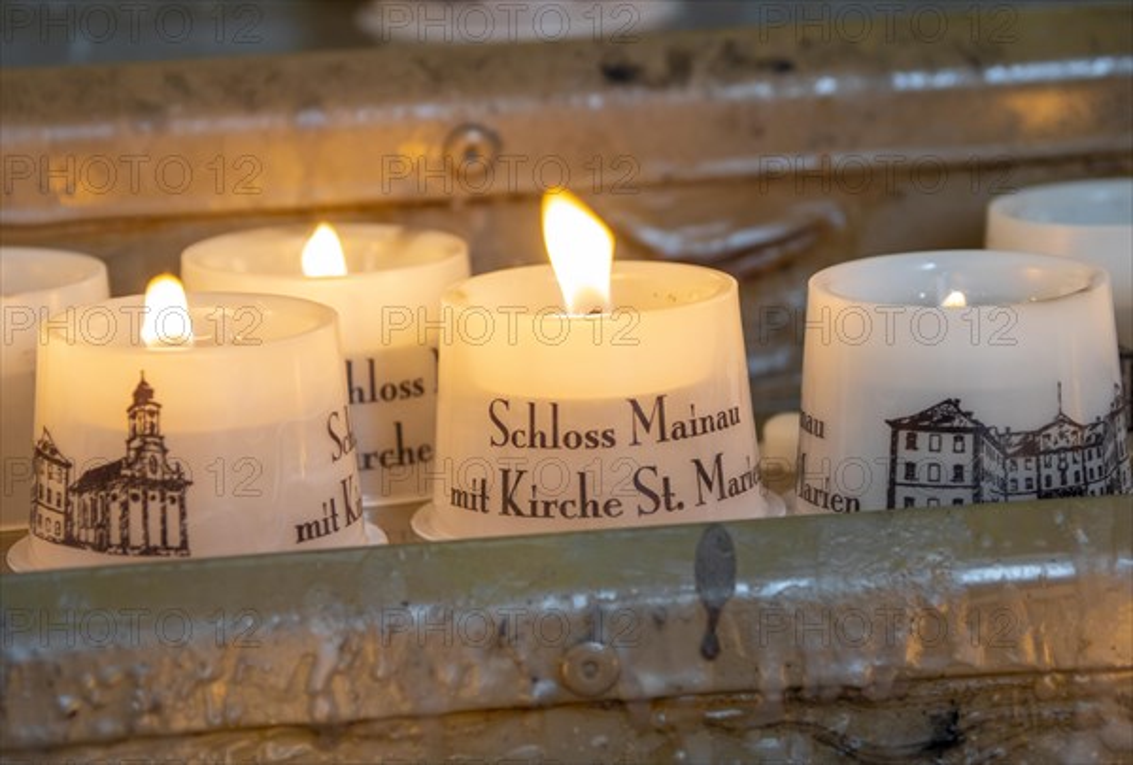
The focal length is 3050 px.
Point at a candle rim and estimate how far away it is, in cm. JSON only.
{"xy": [973, 257], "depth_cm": 56.6}
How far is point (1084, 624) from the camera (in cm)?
48.8
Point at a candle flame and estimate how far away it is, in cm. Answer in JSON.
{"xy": [578, 252], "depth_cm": 55.1}
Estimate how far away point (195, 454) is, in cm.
50.9
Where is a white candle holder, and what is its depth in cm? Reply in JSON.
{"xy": [191, 437], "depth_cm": 50.9}
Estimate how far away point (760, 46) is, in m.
0.66
